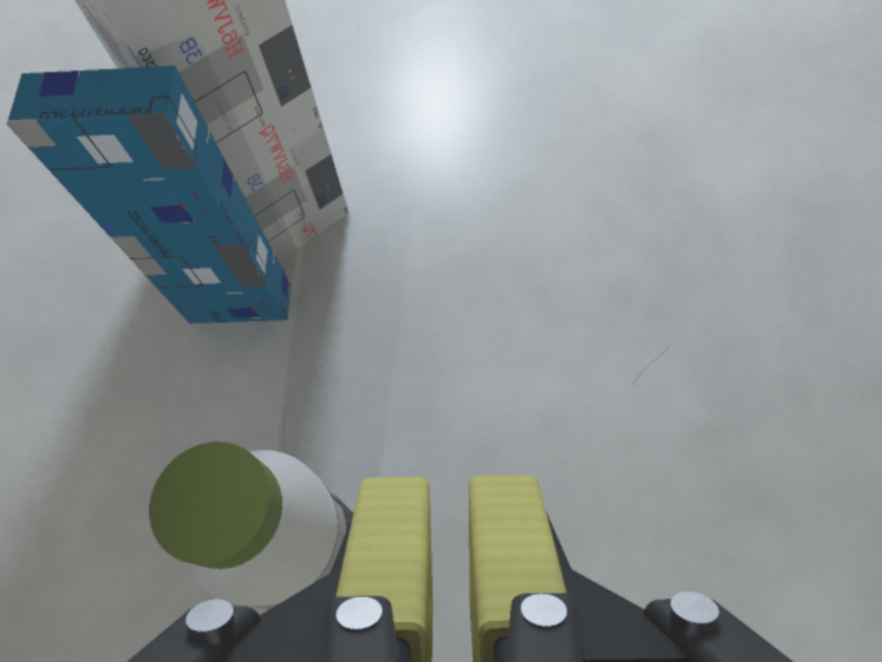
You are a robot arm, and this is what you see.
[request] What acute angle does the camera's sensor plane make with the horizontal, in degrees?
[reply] roughly 24 degrees
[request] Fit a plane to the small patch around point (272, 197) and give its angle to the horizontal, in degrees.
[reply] roughly 90 degrees
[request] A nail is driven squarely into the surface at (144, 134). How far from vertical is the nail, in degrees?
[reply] roughly 90 degrees
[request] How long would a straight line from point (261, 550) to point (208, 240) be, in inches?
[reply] roughly 5.2 inches
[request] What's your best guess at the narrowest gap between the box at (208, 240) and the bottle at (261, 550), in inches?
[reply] roughly 3.4 inches
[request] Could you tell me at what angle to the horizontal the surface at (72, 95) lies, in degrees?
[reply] roughly 0 degrees
